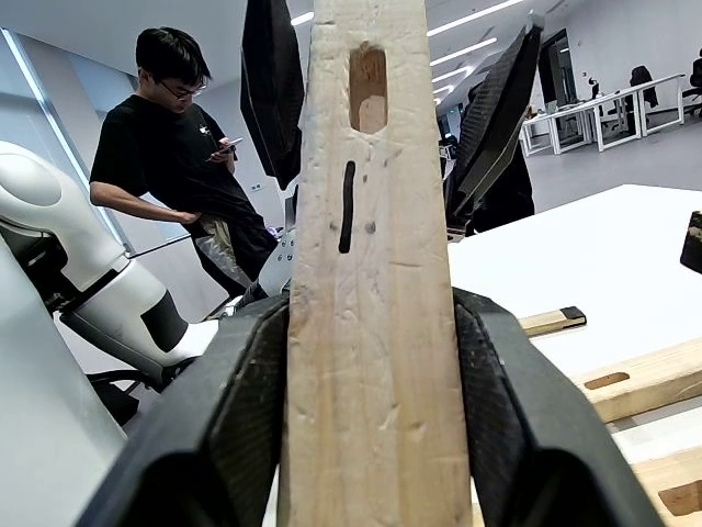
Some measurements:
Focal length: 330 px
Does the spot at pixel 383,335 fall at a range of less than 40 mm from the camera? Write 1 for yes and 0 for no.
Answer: 0
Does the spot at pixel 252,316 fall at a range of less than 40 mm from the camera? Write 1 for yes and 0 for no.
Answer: 0
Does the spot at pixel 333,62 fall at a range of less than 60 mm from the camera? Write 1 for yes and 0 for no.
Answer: 0
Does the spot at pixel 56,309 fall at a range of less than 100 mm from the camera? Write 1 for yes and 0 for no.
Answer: 0
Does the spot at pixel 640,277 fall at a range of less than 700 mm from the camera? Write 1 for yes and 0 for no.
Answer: 1
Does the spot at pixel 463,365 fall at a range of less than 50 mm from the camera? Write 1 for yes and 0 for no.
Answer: 0
